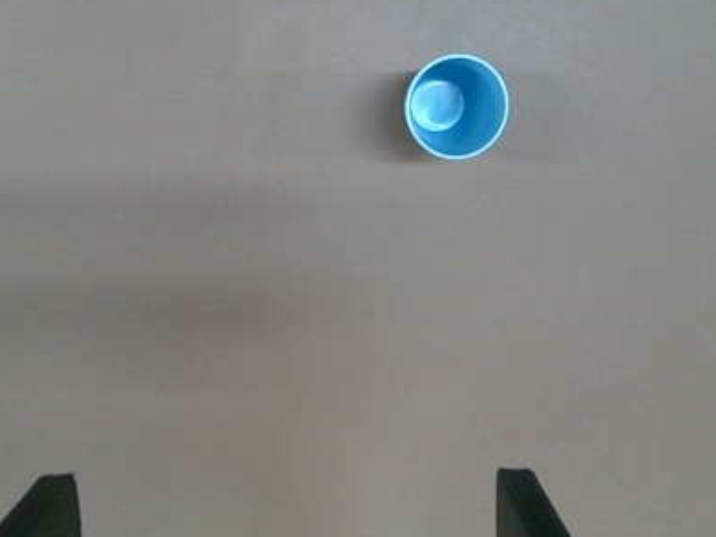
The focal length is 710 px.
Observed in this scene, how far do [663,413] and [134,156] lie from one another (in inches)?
22.43

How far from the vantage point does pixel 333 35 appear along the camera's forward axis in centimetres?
61.7

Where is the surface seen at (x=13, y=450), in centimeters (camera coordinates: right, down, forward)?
(-34.7, 18.3, 71.0)

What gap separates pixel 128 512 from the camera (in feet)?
2.40

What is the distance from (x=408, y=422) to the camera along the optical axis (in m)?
0.71

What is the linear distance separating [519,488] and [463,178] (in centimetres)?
53.1

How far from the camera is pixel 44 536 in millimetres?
132

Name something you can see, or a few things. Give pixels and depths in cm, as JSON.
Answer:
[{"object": "cup", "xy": [459, 110], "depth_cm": 62.9}]

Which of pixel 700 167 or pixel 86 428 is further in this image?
pixel 86 428

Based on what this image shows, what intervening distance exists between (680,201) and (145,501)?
0.60 m

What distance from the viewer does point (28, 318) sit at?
67.6cm

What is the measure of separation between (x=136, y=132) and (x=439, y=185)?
0.926ft

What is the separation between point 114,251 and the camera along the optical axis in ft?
2.17

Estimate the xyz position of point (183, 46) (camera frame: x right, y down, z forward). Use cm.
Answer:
(-15.6, -19.8, 61.5)

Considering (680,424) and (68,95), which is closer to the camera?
(68,95)

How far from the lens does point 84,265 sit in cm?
66.4

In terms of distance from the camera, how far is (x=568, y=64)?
2.060 feet
